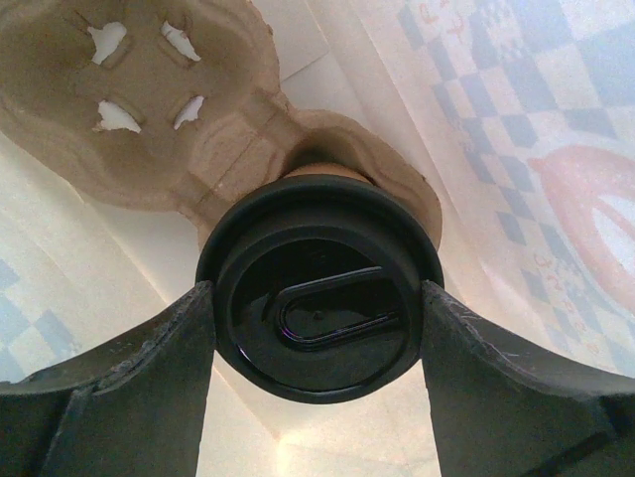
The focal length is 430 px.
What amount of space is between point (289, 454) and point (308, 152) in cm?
19.5

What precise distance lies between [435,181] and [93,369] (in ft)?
0.693

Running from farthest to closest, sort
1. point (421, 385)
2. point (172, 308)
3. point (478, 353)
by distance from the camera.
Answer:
point (421, 385), point (172, 308), point (478, 353)

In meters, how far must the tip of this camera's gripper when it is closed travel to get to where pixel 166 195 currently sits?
0.095

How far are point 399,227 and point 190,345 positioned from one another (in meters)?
0.076

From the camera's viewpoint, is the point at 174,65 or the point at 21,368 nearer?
the point at 174,65

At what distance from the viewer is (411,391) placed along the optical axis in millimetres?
280

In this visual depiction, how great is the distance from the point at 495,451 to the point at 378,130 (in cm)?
18.6

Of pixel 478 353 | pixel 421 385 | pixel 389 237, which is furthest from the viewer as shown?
pixel 421 385

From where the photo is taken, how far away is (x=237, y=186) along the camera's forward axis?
20.2 cm

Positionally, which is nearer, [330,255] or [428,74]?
[330,255]

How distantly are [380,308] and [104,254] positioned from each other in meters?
0.158

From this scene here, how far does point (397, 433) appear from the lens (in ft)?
0.941

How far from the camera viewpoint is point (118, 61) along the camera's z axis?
0.199 metres

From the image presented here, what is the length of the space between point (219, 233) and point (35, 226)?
13.1 centimetres

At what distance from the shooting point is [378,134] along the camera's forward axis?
0.236 meters

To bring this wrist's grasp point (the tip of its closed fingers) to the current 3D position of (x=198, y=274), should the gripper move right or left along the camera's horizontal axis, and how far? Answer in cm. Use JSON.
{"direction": "left", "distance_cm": 4.1}

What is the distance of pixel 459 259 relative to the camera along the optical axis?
26.3 centimetres

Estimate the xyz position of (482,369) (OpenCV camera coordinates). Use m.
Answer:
(0.032, 0.026, 0.083)

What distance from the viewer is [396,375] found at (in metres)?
0.147

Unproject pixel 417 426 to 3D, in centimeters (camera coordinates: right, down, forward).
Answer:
(6.8, 12.8, 28.8)

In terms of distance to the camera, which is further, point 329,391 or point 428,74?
point 428,74

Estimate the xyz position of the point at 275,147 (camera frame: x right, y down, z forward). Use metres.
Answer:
(-0.020, -0.042, 0.199)

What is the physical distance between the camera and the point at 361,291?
140mm

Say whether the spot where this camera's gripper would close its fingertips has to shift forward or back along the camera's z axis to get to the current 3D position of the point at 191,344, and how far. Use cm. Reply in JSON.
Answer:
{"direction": "back", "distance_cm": 3.9}

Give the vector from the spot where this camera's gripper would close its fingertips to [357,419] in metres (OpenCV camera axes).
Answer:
(0.026, 0.101, 0.129)

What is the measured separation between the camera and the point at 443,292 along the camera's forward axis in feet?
0.421
